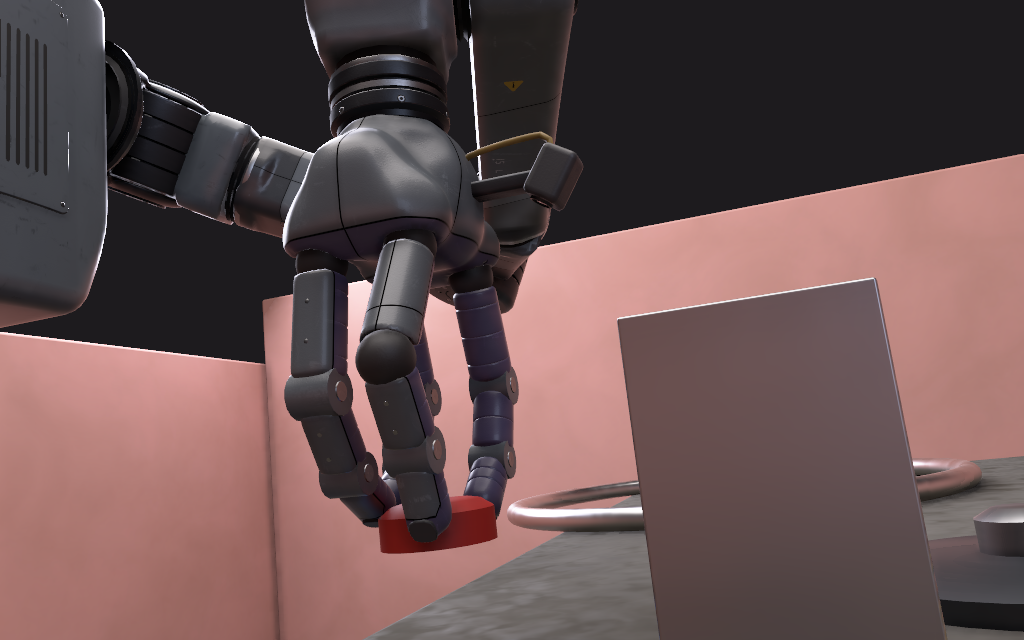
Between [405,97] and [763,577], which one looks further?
[405,97]

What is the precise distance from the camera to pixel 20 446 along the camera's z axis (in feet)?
6.219

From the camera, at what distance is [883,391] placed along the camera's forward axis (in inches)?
7.68

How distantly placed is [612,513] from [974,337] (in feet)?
5.735

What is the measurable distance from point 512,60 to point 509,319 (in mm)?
2183

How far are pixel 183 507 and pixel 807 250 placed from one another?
6.906 feet

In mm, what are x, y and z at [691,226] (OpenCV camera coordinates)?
(580, -302, 2442)

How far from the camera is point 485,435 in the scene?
0.382 metres

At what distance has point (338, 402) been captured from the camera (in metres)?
0.318

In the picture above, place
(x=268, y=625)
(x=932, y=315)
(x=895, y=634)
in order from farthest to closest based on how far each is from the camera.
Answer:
(x=268, y=625) > (x=932, y=315) > (x=895, y=634)

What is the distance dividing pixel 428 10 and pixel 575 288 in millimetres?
2191

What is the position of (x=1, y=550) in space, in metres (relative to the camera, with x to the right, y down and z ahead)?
(-1.222, 0.552, 1.808)

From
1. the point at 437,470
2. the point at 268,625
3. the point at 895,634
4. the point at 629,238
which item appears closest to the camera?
the point at 895,634

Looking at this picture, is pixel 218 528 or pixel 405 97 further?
pixel 218 528

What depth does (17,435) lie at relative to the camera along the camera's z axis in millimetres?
1892

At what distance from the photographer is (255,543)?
2680 millimetres

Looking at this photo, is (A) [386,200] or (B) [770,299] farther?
(A) [386,200]

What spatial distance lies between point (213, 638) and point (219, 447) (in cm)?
60.8

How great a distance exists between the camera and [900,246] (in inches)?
88.14

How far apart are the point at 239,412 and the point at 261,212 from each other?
2127 mm

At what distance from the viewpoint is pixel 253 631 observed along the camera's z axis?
2599mm

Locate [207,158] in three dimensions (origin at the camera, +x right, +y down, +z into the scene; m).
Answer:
(-0.300, -0.159, 0.743)

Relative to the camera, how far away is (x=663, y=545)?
207 millimetres
